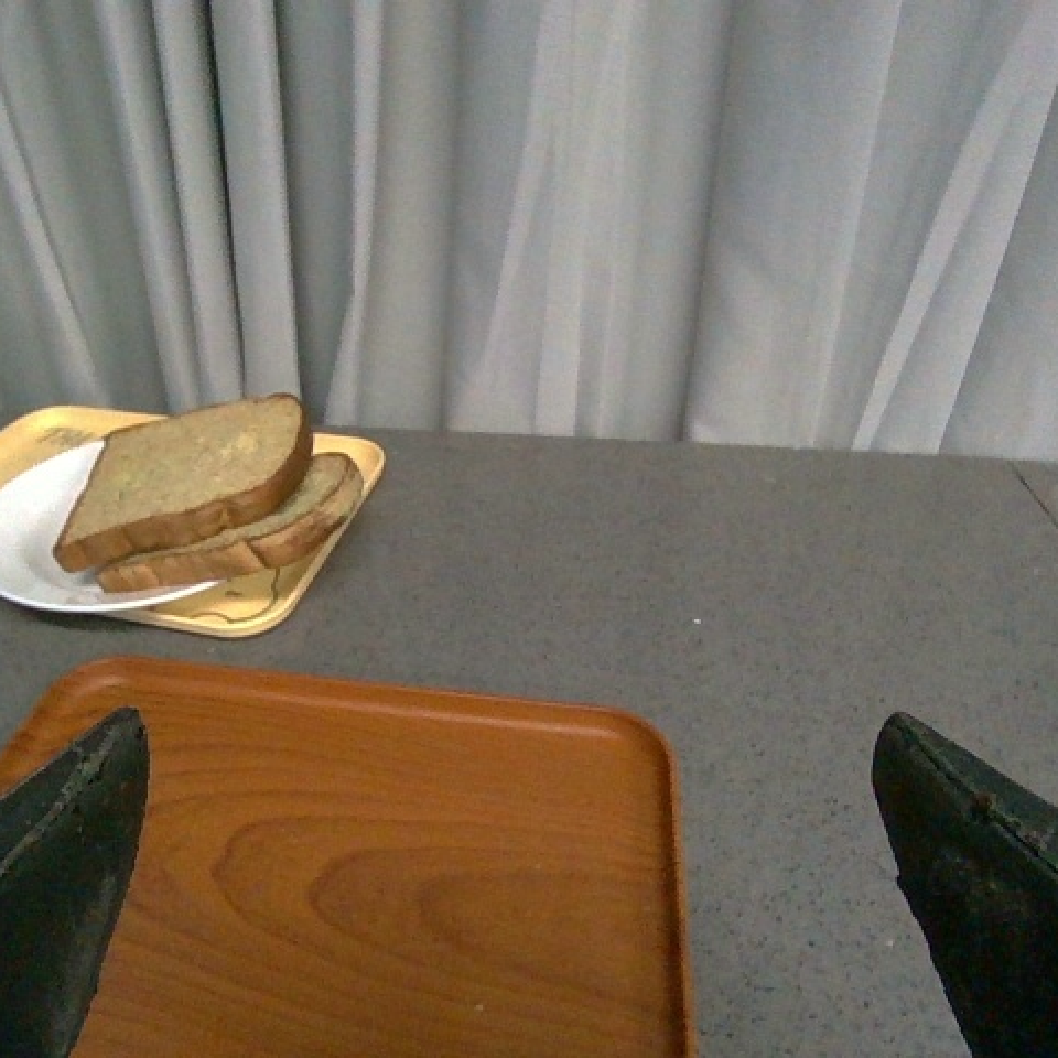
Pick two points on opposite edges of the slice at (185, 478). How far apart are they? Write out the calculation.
True size ≈ 14.1 cm
Opposite edges: (73, 507), (310, 446)
Apparent size = √((310 - 73)² + (507 - 446)²) = 245 px
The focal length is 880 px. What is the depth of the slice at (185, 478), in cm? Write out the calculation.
Distance = focal length · true size / apparent size = 880 · 14.1 / 245 = 50.6 cm
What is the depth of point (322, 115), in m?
0.580
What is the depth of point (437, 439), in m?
0.697
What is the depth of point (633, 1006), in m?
0.315
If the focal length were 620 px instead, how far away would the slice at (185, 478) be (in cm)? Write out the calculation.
Distance = focal length · true size / apparent size = 620 · 14.1 / 245 = 35.7 cm
